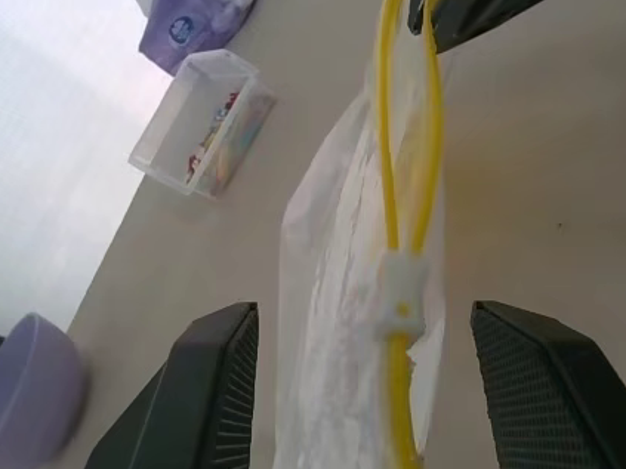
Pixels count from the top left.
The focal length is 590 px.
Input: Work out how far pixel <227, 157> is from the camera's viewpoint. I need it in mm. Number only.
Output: 431
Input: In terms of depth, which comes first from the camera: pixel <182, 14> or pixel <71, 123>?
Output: pixel <182, 14>
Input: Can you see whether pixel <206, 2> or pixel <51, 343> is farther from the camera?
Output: pixel <206, 2>
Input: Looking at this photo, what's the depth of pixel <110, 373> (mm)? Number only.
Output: 460
